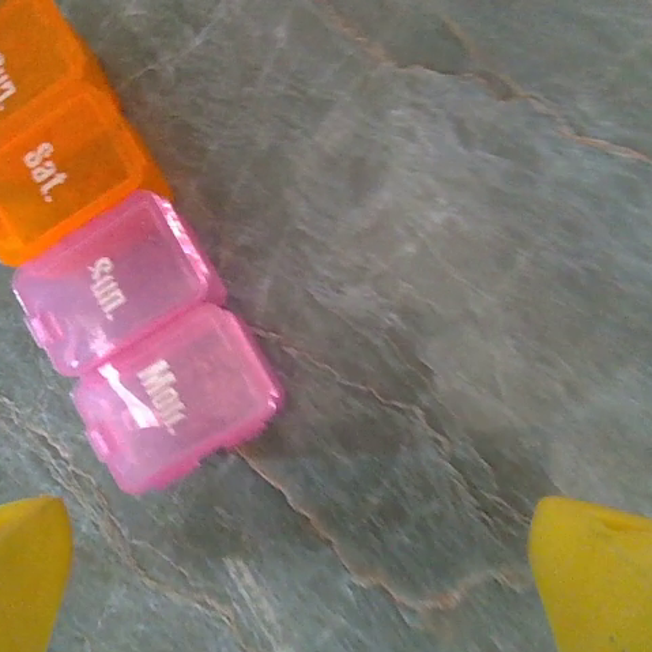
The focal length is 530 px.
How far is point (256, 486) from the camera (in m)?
0.131
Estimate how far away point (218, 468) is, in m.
0.132
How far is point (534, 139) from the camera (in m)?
0.126
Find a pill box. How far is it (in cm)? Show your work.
Position in the image: (188, 394)
Opposite edges: (92, 447), (259, 352)
Span in pixels = √((259 - 92)² + (447 - 352)²) = 192 px
Physical span ≈ 4.2 cm
Depth = focal length × physical span / span in pixels = 530 × 4.2 / 192 = 11.6 cm
